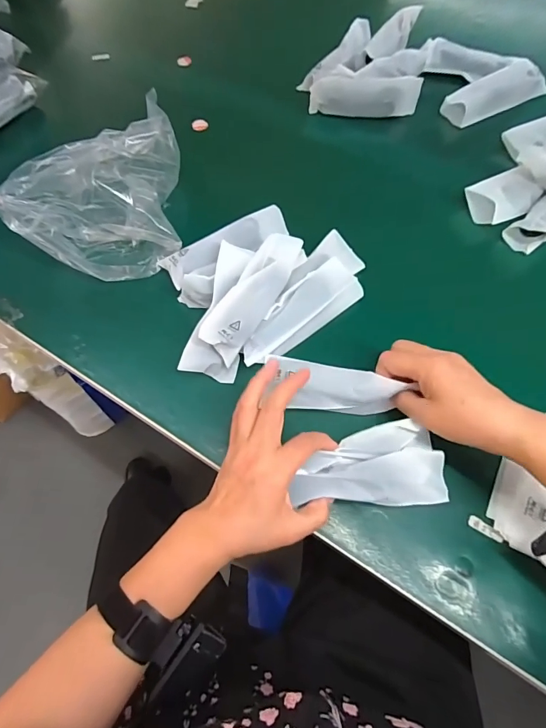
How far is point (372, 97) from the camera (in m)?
0.577
